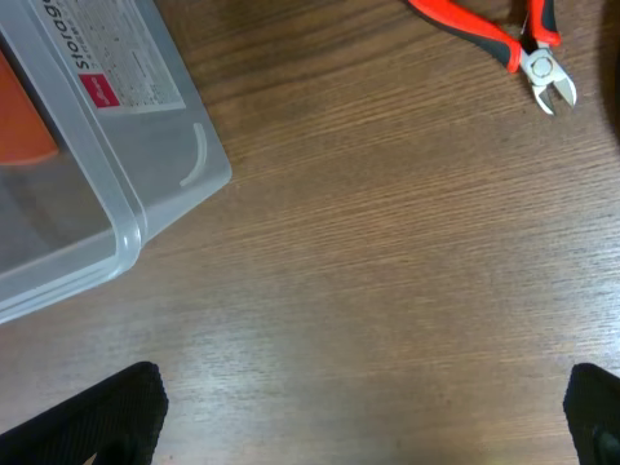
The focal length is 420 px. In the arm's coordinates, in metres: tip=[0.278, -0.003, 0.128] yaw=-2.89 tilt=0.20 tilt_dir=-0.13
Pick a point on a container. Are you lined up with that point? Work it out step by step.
Container: at (58, 218)
Going straight down, the gripper lands at: (413, 206)
Error right in the image ≈ -0.231 m
Error up in the image ≈ -0.021 m
Image right, in the arm's axes = (cos(yaw), sin(yaw)) = (cos(-2.89), sin(-2.89)) = (-0.969, -0.249)
Image up, in the arm's axes = (-sin(yaw), cos(yaw)) = (0.249, -0.969)
Move = error right × image right + error up × image up = -0.231 × (-0.969, -0.249) + (-0.021) × (0.249, -0.969) = (0.219, 0.078) m
Target = tip + move = (0.278, -0.003) + (0.219, 0.078) = (0.497, 0.075) m
Distance to move = √(0.219² + 0.078²) = 0.232 m
Lined up (within 0.02 m)? 0.232 ≥ 0.02, so no
